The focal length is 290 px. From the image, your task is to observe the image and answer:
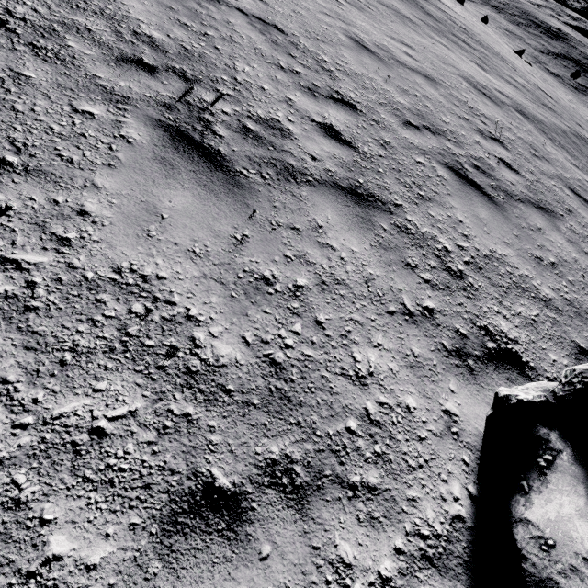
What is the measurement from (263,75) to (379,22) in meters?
7.29

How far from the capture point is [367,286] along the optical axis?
2.66 meters

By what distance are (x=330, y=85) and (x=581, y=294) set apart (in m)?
4.75

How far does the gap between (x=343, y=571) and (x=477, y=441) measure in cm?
136

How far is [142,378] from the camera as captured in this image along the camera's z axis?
1657 millimetres

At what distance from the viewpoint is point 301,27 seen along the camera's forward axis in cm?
558

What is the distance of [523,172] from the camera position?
231 inches

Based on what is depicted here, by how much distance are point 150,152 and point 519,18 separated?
4587 inches

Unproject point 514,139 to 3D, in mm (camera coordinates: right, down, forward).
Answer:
(5235, -3667, 6965)

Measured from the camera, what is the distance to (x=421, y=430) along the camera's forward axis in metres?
2.09

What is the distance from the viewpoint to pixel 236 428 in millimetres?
1687

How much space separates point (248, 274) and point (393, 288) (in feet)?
4.54

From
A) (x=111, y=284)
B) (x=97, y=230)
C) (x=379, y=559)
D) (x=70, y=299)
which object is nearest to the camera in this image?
(x=379, y=559)

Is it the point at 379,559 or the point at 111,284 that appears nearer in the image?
the point at 379,559

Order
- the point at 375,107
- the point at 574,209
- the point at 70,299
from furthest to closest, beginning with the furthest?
the point at 574,209, the point at 375,107, the point at 70,299

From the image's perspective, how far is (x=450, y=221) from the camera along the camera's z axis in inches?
149

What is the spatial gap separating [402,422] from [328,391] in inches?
23.1

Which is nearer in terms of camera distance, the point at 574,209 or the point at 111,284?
the point at 111,284

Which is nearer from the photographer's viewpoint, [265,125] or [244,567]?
[244,567]

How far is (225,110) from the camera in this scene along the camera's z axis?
130 inches

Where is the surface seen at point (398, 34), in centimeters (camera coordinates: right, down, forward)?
(303, -754, 854)

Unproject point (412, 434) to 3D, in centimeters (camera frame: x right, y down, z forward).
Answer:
(82, 98, 205)

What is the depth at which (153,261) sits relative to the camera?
2.05m
